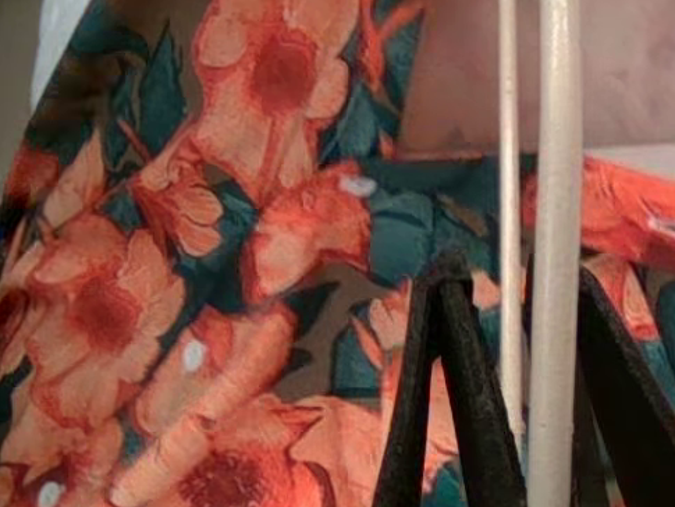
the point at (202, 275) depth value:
15.7 inches.
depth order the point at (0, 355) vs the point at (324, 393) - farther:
The point at (0, 355).
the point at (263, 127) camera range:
16.6 inches.
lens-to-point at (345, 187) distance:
15.0 inches.
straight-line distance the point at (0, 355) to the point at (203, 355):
4.9 inches.
